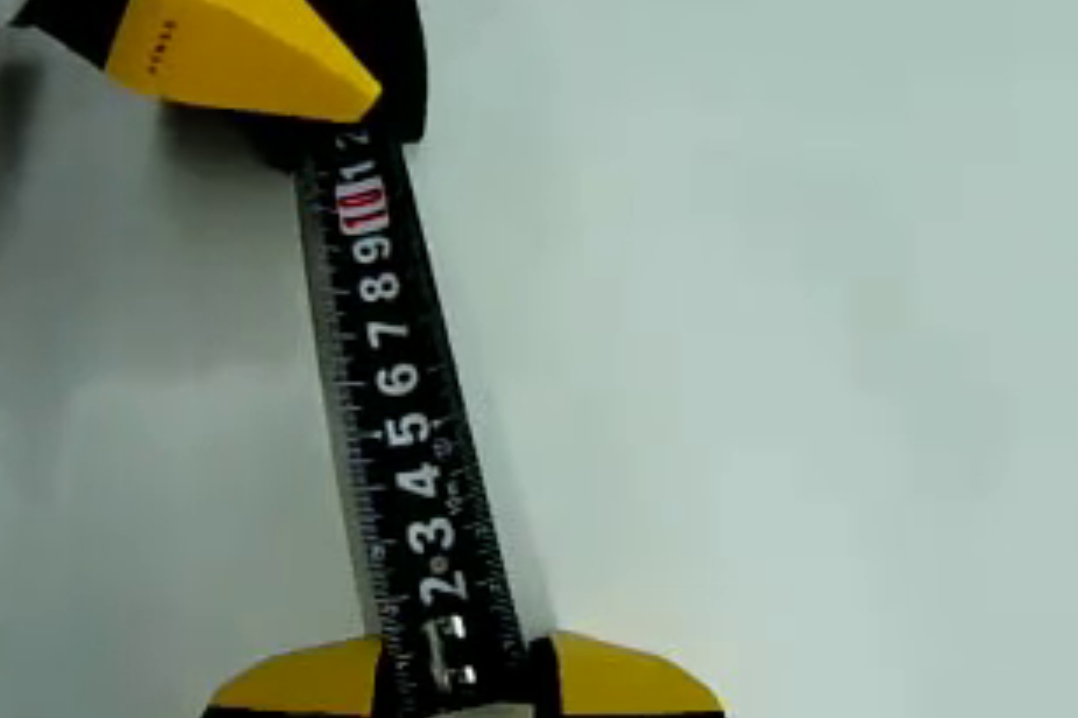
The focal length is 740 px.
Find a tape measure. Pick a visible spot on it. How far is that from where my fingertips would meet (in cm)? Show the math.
Where the fingertips would meet: at (489, 605), depth ~ 12.5 cm
Tape measure: at (407, 467), depth ~ 11.9 cm
Forward = object depth - fingertip depth = 11.9 - 12.5 = -0.6 cm
Right of the fingertips ~ -1.4 cm
Down from the fingertips ~ -2.9 cm
Straight-line distance = sqrt(forward**2 + right**2 + down**2) = sqrt((-0.6)**2 + (-1.4)**2 + (-2.9)**2) = 3.3 cm
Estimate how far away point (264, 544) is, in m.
0.137
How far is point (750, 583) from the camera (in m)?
0.128
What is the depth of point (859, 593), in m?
0.124
